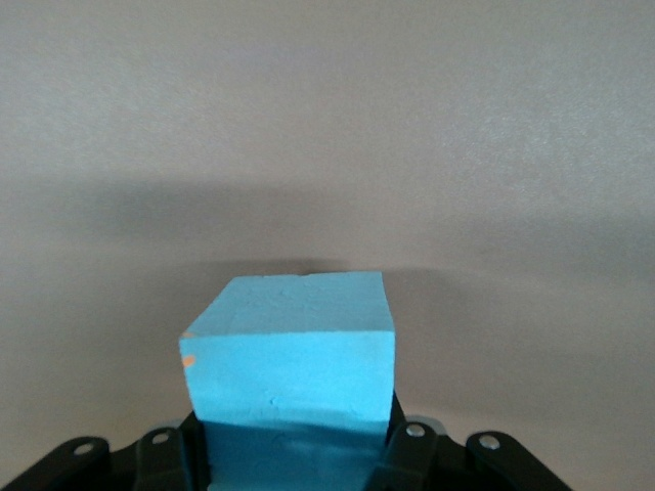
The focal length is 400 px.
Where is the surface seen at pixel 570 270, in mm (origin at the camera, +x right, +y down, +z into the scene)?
(125, 12, 203)

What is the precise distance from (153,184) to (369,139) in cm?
11.9

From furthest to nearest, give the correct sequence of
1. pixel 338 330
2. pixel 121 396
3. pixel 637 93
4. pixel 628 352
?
pixel 121 396, pixel 628 352, pixel 637 93, pixel 338 330

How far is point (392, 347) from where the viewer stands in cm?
11.2

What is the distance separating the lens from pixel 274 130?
0.666 ft

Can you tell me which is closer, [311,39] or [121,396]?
[311,39]

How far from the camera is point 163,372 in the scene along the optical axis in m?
0.235

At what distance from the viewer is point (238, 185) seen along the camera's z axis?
0.210 meters

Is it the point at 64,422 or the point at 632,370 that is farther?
the point at 64,422

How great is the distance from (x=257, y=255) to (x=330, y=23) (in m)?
0.123

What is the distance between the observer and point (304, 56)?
195mm

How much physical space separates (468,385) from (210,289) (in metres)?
0.154

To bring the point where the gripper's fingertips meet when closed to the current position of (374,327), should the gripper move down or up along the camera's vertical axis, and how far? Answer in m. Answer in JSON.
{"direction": "up", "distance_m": 0.037}

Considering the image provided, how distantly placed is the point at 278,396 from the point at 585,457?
0.205 metres

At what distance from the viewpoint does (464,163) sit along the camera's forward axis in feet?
0.650

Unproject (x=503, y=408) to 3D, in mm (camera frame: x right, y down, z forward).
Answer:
(97, 91, 221)

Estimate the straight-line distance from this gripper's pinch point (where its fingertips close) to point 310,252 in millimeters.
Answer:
76

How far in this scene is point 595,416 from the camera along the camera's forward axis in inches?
8.54

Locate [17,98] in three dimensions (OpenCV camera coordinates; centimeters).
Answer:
(-16.8, -8.0, 21.2)

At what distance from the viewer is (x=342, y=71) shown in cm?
19.5

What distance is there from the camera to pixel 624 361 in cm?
21.0

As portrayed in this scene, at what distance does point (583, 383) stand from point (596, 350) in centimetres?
2.0

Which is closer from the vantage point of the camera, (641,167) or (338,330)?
(338,330)

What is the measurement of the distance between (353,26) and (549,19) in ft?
0.299

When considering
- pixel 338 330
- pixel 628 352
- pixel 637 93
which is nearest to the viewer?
pixel 338 330

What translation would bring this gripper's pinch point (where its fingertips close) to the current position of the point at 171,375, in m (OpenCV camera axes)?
(-0.083, 0.017, 0.071)

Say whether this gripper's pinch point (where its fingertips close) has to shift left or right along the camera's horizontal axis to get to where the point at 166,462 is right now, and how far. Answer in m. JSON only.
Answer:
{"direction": "left", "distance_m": 0.030}
